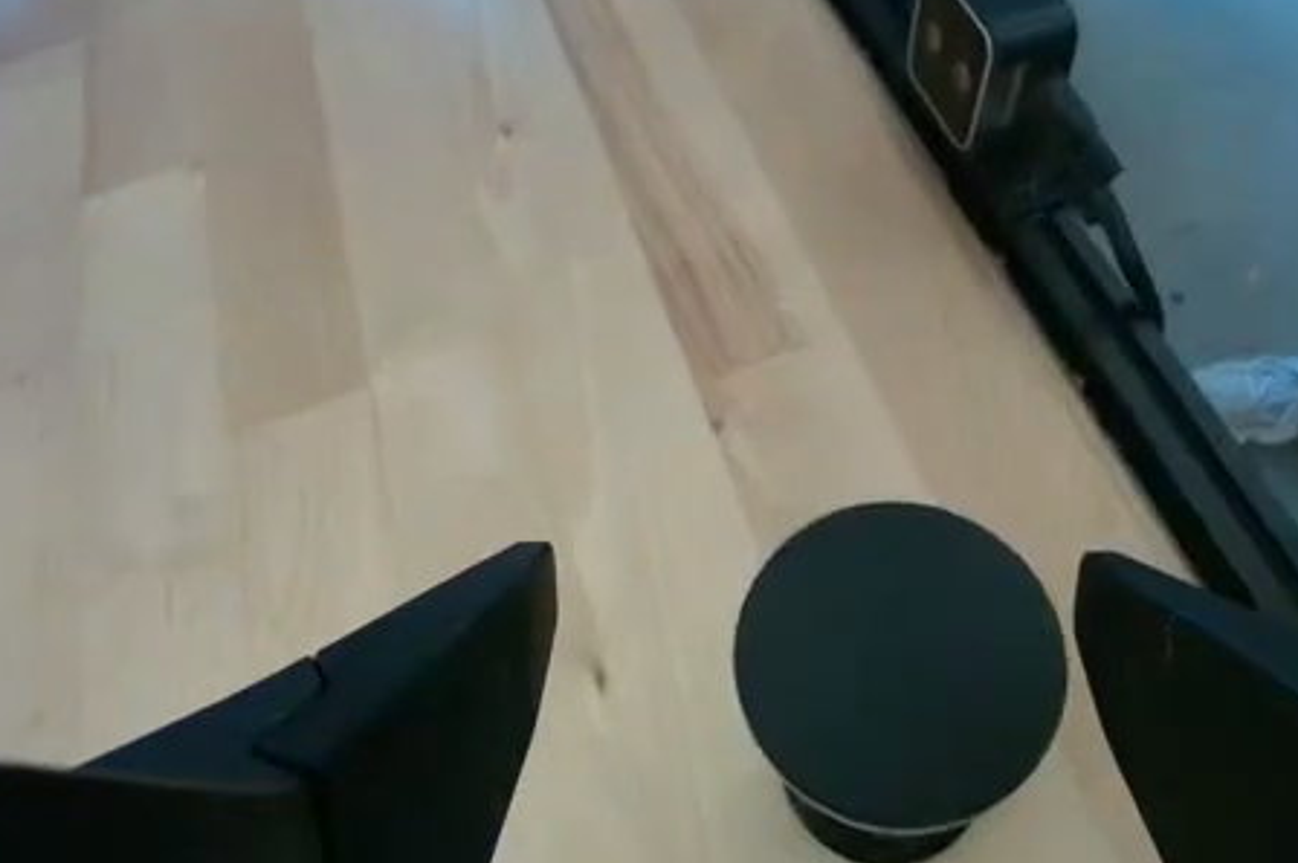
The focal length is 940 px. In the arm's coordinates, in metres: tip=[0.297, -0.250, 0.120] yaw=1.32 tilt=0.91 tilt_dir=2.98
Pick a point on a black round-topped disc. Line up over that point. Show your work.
Black round-topped disc: pixel (899, 641)
Going straight down, the gripper lands at: (818, 658)
Offset right in the image ≈ 0.012 m
Offset up in the image ≈ 0.002 m
Image right, in the arm's axes = (cos(yaw), sin(yaw)) = (cos(1.32), sin(1.32)) = (0.248, 0.969)
Image up, in the arm's axes = (-sin(yaw), cos(yaw)) = (-0.969, 0.248)
Move = offset right × image right + offset up × image up = 0.012 × (0.248, 0.969) + 0.002 × (-0.969, 0.248) = (0.001, 0.012) m
Target = tip + move = (0.297, -0.250) + (0.001, 0.012) = (0.298, -0.238) m
Length of the move = √(0.001² + 0.012²) = 0.012 m
Lined up to begin with (within 0.02 m)? 0.012 < 0.02, so yes
